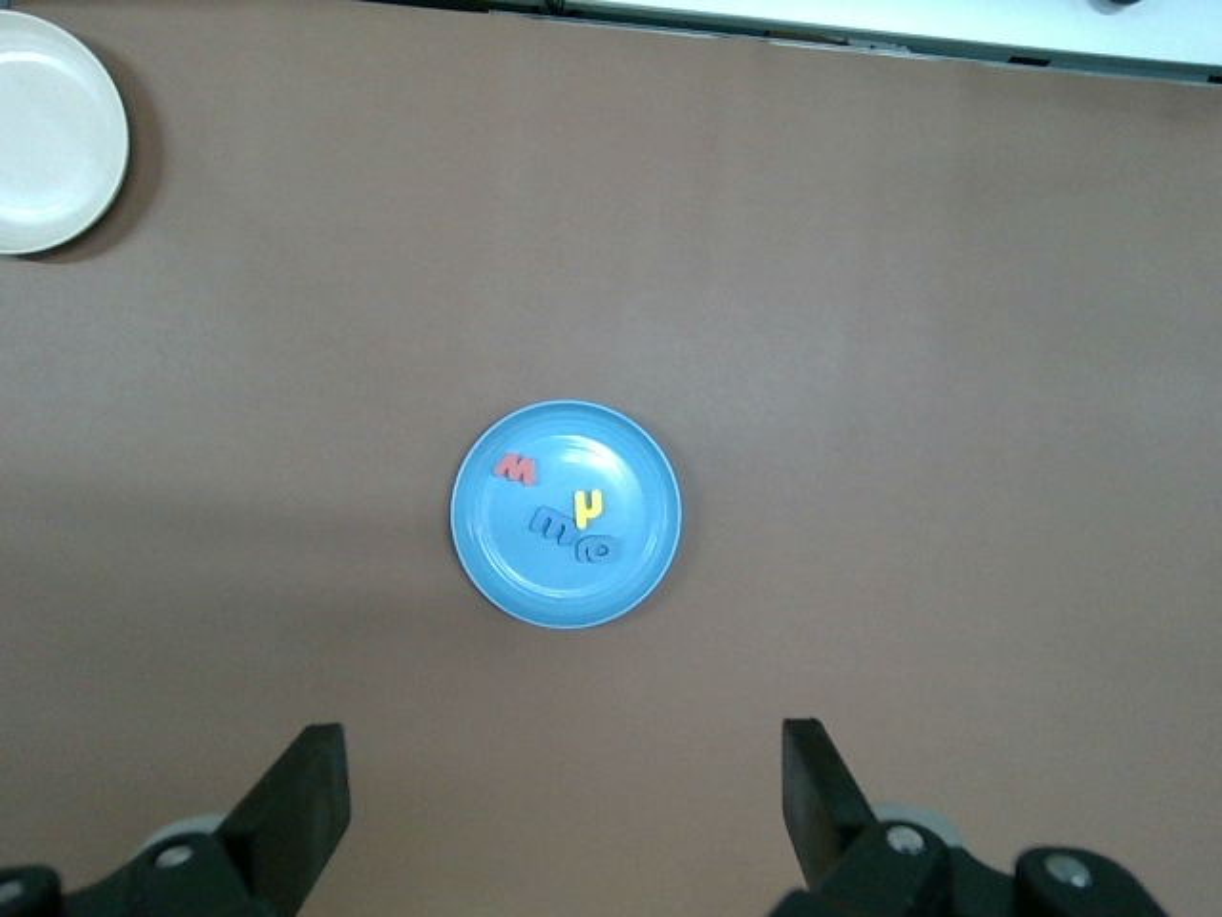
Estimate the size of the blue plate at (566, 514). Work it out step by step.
Physical size ≈ 19.8 cm
Opposite edges: (451, 514), (680, 514)
Size in the image = 680 - 451 = 229 px
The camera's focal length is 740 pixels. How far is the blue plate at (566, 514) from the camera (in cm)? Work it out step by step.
Depth = focal length * physical size / size in the image = 740 * 19.8 / 229 = 64.0 cm
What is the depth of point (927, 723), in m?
0.678
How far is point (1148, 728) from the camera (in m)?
0.685
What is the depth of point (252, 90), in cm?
64.2
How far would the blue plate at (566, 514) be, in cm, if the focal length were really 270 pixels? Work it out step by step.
Depth = focal length * physical size / size in the image = 270 * 19.8 / 229 = 23.3 cm
